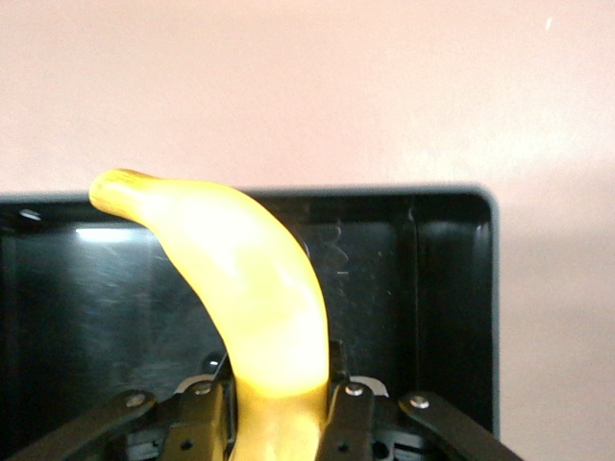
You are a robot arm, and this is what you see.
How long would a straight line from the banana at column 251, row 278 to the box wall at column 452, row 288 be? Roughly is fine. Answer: Best guess: 17 centimeters.
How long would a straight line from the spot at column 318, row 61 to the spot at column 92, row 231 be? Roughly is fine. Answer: Best guess: 21 centimeters.
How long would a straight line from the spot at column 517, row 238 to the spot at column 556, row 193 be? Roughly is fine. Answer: Best guess: 4 centimeters.
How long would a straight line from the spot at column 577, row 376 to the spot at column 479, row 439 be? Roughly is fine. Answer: Best guess: 24 centimeters.
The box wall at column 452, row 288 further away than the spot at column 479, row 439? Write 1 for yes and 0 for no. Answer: 1
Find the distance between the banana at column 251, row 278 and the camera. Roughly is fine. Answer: Looks like 11 centimeters.
